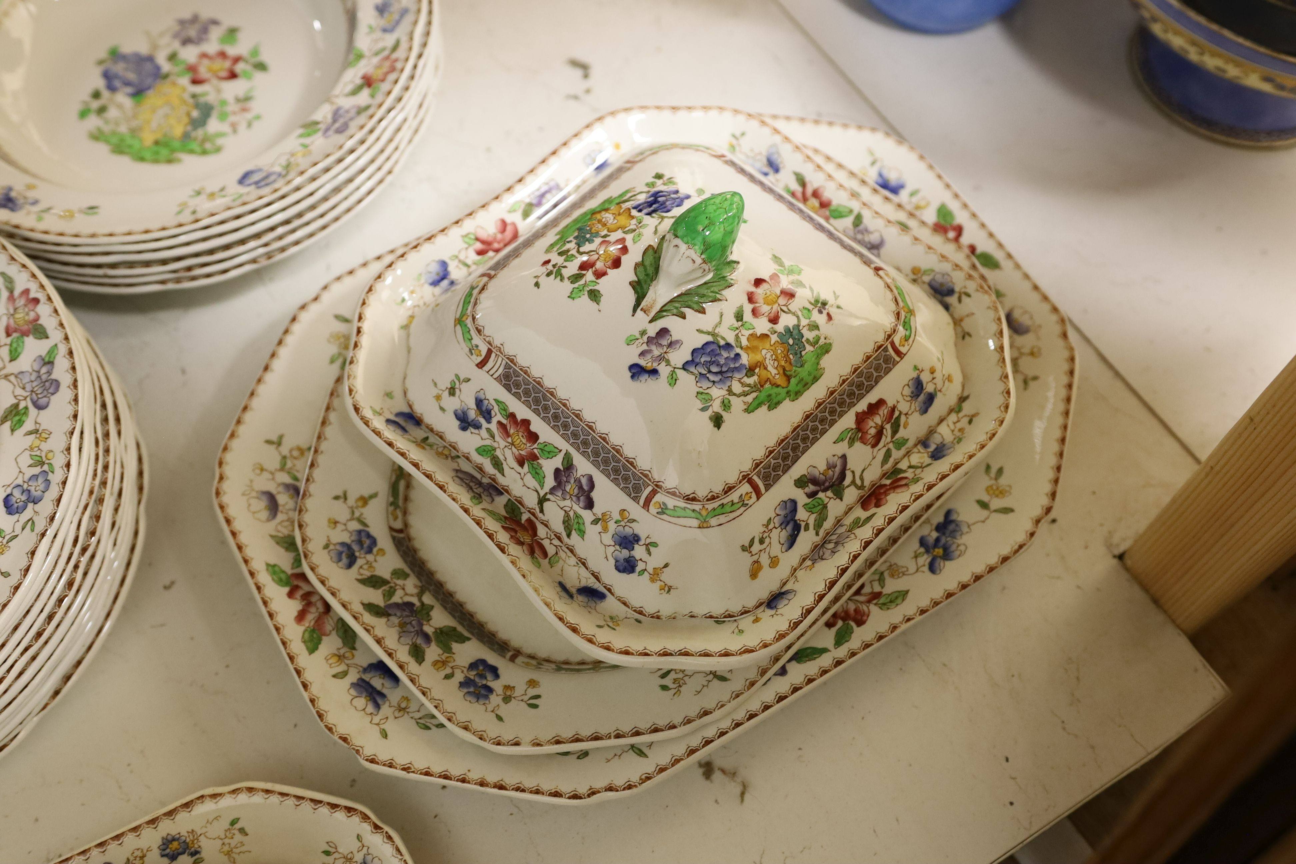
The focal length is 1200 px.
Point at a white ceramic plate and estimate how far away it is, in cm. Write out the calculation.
Location: (625, 772)
Edge pixels: (275, 630), (1065, 435)
Size in the image = √((1065 - 275)² + (630 - 435)²) = 814 px
Real size ≈ 36.0 cm
Depth = focal length × real size / size in the image = 1200 × 36.0 / 814 = 53.1 cm
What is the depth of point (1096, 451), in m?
0.617
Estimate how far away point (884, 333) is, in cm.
51.7
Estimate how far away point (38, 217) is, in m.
0.576
